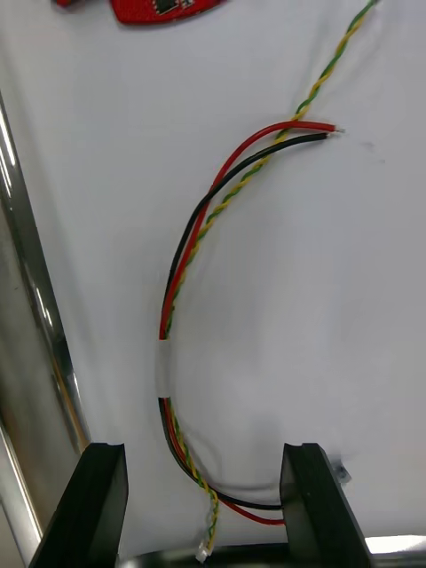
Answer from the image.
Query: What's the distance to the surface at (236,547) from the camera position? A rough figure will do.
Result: ~15 centimeters
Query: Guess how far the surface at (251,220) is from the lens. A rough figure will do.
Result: ~12 centimeters
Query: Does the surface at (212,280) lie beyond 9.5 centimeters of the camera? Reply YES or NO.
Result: YES
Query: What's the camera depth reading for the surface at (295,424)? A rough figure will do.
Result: ~14 centimeters
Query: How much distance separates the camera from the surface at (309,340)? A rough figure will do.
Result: ~13 centimeters
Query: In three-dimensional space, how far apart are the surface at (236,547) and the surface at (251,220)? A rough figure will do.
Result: ~14 centimeters
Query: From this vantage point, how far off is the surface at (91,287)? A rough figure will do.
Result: ~13 centimeters
